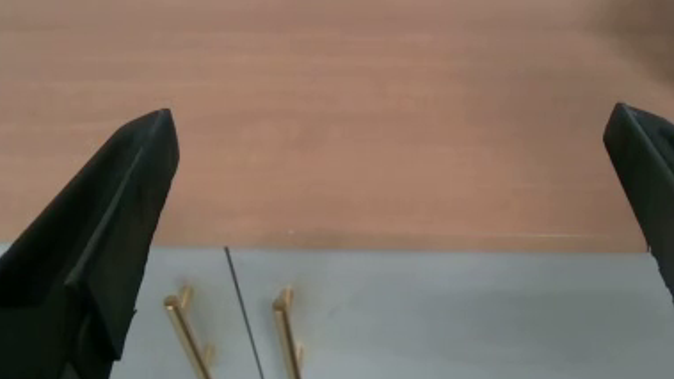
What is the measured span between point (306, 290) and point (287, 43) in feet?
0.757

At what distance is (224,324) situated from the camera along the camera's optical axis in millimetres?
470

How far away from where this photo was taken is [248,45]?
0.524m

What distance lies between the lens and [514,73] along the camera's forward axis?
0.486 metres

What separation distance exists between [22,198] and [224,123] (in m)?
0.151

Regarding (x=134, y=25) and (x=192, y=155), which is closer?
(x=192, y=155)

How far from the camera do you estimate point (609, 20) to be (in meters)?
0.541

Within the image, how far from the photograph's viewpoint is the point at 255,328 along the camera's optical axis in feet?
1.560

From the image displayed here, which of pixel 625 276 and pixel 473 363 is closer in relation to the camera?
pixel 625 276

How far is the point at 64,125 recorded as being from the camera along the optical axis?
455mm

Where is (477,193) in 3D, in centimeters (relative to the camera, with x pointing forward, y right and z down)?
(39.5, 9.8, 0.2)

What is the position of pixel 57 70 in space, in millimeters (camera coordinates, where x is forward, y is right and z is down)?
(507, -245, -106)

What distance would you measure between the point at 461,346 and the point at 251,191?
0.235 m

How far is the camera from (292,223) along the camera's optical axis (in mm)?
382

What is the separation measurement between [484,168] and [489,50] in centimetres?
15.1

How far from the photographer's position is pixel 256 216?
15.27 inches

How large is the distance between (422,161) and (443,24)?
0.189 metres

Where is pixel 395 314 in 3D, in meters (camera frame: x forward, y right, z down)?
(0.452, 0.046, 0.095)

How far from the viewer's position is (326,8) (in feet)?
1.853

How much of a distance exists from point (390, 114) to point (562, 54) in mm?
180
